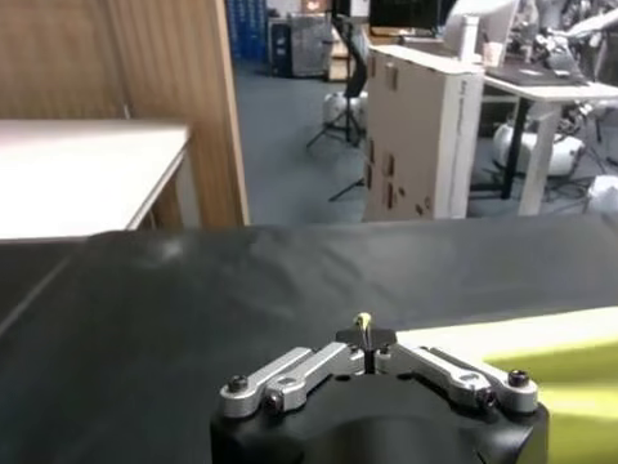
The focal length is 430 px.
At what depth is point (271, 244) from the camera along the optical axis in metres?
0.511

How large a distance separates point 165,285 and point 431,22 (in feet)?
6.604

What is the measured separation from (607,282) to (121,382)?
472 mm

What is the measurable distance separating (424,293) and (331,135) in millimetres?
3315

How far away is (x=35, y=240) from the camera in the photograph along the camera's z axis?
546 mm

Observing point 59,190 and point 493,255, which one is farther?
point 59,190

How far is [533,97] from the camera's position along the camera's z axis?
4.087ft

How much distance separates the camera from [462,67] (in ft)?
3.701

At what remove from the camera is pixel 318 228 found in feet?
1.767

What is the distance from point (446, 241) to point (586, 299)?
0.534 feet

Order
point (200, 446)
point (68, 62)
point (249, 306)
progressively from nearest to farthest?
point (200, 446), point (249, 306), point (68, 62)

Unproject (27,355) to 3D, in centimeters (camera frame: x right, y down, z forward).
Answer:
(-23.2, 10.2, 37.0)

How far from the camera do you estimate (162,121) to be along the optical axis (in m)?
1.090

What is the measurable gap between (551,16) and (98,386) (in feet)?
10.446

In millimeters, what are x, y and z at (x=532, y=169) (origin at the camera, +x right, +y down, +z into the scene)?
(849, -237, 1532)

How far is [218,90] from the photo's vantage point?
1.007 metres

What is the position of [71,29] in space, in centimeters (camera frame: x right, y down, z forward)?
(-58.9, -50.6, 111.2)

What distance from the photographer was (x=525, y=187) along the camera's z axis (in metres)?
1.576

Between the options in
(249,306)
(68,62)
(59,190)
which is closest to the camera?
(249,306)

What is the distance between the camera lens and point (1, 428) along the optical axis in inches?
12.25

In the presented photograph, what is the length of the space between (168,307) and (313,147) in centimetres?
303.9

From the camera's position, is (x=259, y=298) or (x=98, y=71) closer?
(x=259, y=298)
